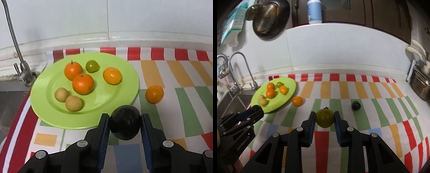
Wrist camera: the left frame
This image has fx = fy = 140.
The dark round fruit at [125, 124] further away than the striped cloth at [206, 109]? no
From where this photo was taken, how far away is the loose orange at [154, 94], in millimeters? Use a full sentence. The distance from the camera to the loose orange at [154, 94] is 223 millimeters.
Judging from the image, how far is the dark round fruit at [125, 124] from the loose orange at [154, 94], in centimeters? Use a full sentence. The distance of the dark round fruit at [125, 124] from the loose orange at [154, 94] is about 13.8 centimeters.
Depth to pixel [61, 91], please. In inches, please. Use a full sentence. The camera sees pixel [61, 91] at a depth of 9.4 inches.
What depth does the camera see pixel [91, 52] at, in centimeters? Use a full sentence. In this image, the depth of pixel [91, 52] is roughly 34.8 centimeters.
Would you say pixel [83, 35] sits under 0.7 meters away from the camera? yes
